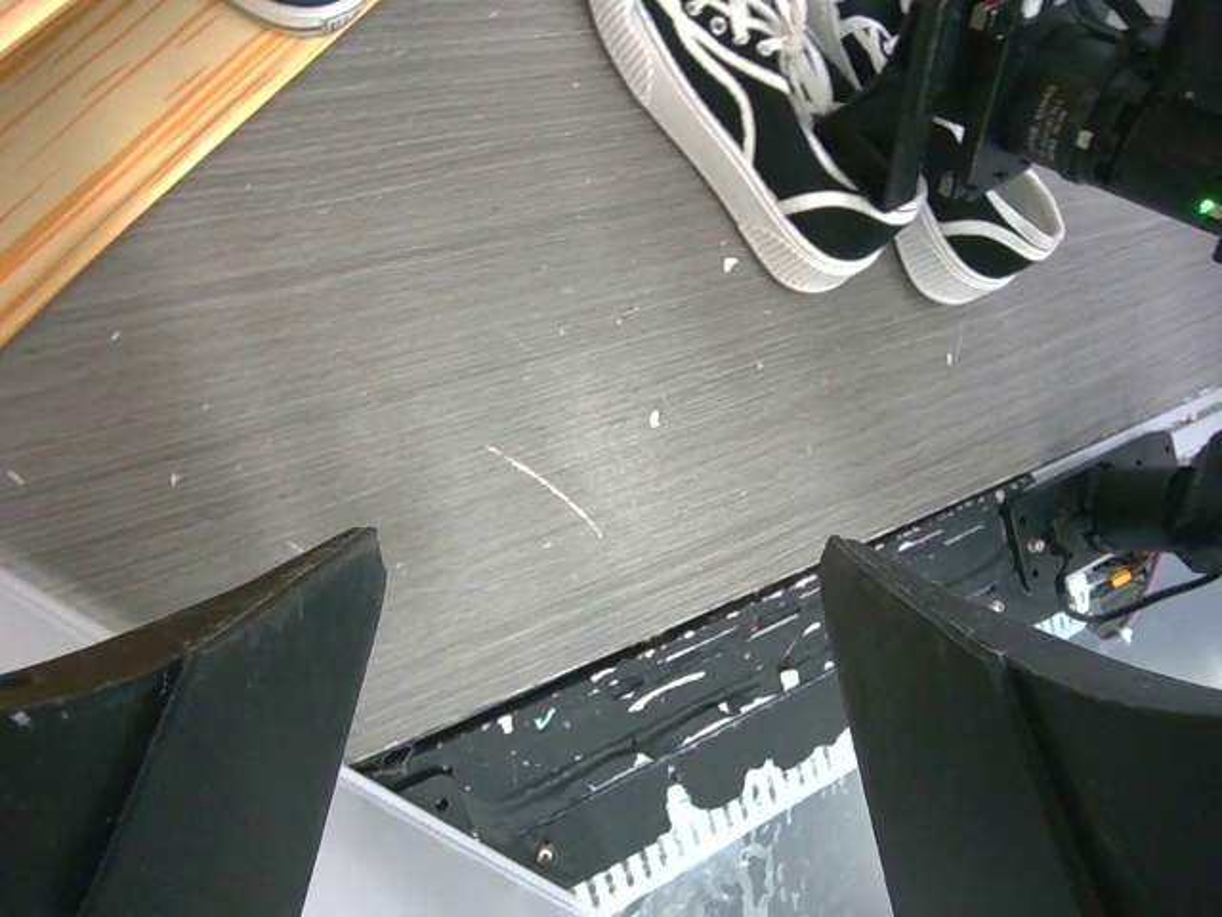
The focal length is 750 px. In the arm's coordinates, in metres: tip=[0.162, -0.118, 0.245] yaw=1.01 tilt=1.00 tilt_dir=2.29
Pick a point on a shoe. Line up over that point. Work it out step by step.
Shoe: at (732, 75)
Spot straight below the gripper: (408, 517)
Offset right in the image ≈ 0.153 m
Offset up in the image ≈ 0.234 m
Image right, in the arm's axes = (cos(yaw), sin(yaw)) = (cos(1.01), sin(1.01)) = (0.532, 0.847)
Image up, in the arm's axes = (-sin(yaw), cos(yaw)) = (-0.847, 0.532)
Move = offset right × image right + offset up × image up = 0.153 × (0.532, 0.847) + 0.234 × (-0.847, 0.532) = (-0.117, 0.254) m
Target = tip + move = (0.162, -0.118) + (-0.117, 0.254) = (0.045, 0.136) m
Distance to move = √((-0.117)² + 0.254²) = 0.280 m
Lined up already (within 0.02 m)? 0.280 ≥ 0.02, so no
